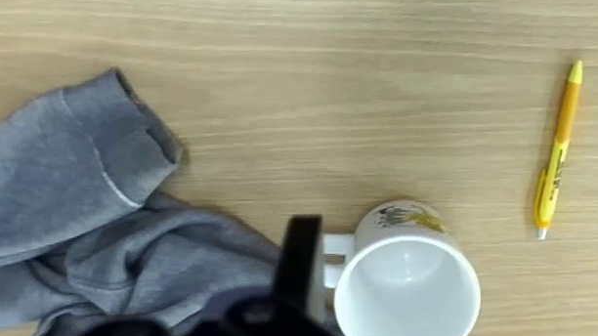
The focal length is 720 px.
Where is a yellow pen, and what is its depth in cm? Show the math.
Position in the image: (550, 177)
Opposite edges: (538, 237), (575, 61)
Apparent size = √((575 - 538)² + (237 - 61)²) = 180 px
True size ≈ 13.5 cm
Depth = focal length · true size / apparent size = 720 · 13.5 / 180 = 54.0 cm
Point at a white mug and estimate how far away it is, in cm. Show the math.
Position in the image: (402, 282)
Opposite edges: (337, 321), (460, 253)
Apparent size = √((460 - 337)² + (321 - 253)²) = 141 px
True size ≈ 9.4 cm
Depth = focal length · true size / apparent size = 720 · 9.4 / 141 = 48.0 cm
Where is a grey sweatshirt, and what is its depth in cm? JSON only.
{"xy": [28, 231], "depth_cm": 48.9}
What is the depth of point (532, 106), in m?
0.52
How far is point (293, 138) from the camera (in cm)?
52.3
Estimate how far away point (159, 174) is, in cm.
48.5
